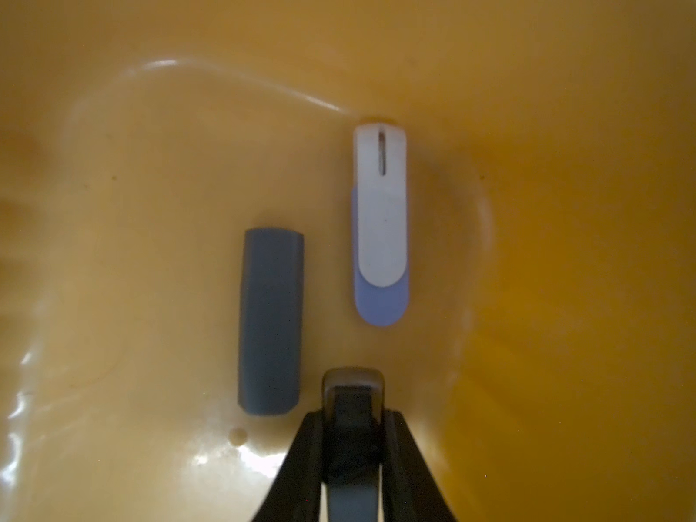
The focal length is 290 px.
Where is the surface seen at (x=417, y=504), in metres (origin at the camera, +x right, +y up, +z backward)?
(0.014, -0.046, -0.060)

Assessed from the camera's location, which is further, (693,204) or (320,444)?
(320,444)

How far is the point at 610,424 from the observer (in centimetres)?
5.9

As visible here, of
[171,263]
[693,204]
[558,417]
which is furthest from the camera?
[171,263]

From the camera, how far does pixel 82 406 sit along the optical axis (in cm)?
9.5

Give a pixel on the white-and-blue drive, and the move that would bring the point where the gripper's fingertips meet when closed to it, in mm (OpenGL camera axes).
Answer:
[379, 225], offset (8, 61, 5)

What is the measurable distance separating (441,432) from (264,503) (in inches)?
2.73

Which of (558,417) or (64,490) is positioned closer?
(558,417)

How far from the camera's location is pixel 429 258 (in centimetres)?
10.3

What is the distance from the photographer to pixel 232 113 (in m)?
0.093

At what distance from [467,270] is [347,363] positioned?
0.053 meters

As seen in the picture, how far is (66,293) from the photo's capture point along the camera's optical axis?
3.60 inches

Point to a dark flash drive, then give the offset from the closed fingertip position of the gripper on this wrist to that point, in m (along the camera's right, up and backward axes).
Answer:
(352, 386), offset (-0.001, 0.018, 0.013)

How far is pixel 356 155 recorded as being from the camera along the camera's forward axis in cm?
9.2

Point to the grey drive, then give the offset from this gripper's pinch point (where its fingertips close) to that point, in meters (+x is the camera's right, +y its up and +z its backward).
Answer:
(271, 320), offset (-0.026, 0.033, 0.003)

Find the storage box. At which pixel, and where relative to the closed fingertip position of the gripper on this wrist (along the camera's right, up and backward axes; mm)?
(572, 271), offset (54, 48, 23)

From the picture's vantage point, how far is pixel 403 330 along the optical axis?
0.342 feet

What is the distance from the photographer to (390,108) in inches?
3.57

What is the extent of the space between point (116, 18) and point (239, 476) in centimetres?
13.2

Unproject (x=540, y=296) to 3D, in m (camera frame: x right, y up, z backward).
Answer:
(0.054, -0.009, -0.081)

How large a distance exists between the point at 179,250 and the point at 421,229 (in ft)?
0.263
